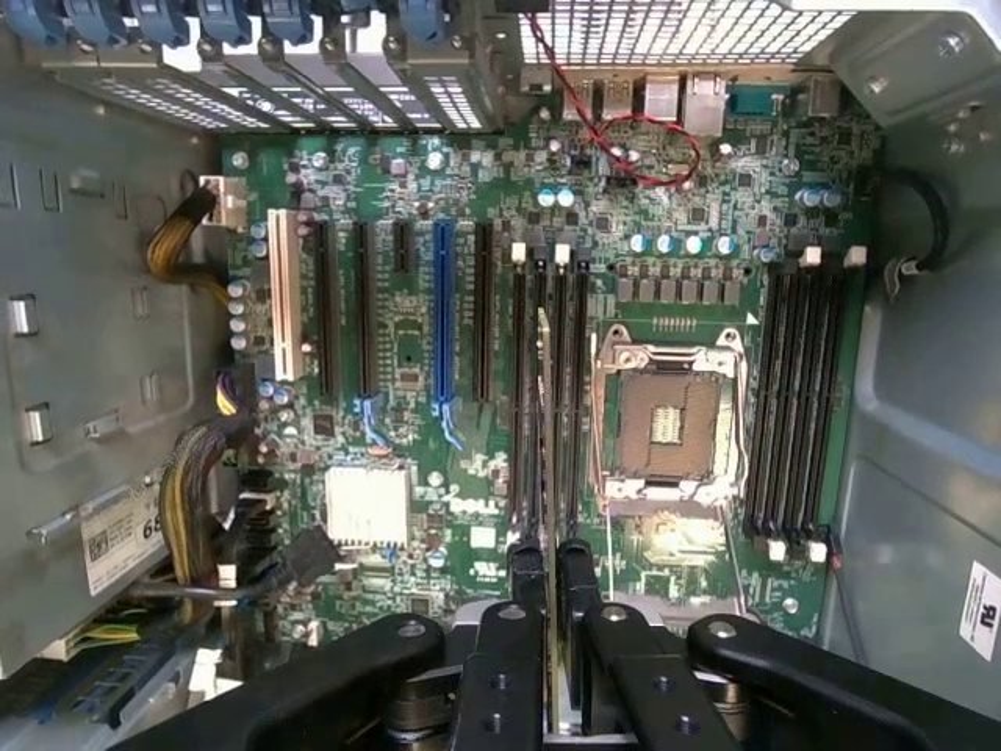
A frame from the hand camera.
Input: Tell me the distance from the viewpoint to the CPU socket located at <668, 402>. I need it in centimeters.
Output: 31.5cm
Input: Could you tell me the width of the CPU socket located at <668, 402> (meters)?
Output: 0.075m
